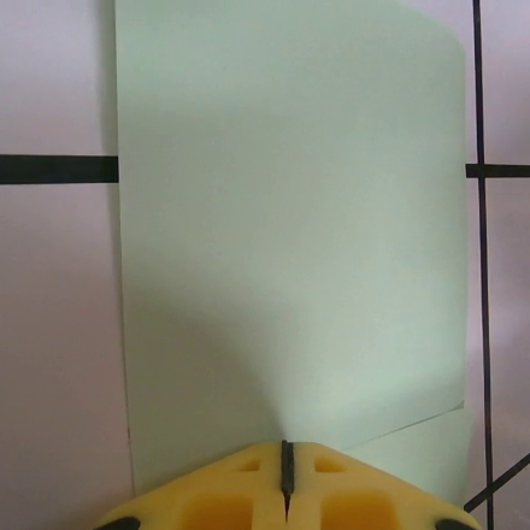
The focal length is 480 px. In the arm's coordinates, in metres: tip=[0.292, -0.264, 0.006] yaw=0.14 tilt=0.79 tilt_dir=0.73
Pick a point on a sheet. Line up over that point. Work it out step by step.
Sheet: pixel (288, 241)
Where the gripper would land: (277, 461)
Gap right in the picture ≈ 0.002 m
Gap up in the picture ≈ 0.044 m
Picture right, in the arm's axes = (cos(yaw), sin(yaw)) = (cos(0.14), sin(0.14)) = (0.990, 0.140)
Picture up, in the arm's axes = (-sin(yaw), cos(yaw)) = (-0.140, 0.990)
Move = gap right * picture right + gap up * picture up = 0.002 * (0.990, 0.140) + 0.044 * (-0.140, 0.990) = (-0.004, 0.044) m
Target = tip + move = (0.292, -0.264) + (-0.004, 0.044) = (0.288, -0.220) m
Length of the move = sqrt((-0.004)^2 + 0.044^2) = 0.044 m
Lined up before moving (within 0.02 m)? 0.044 >= 0.02, so no
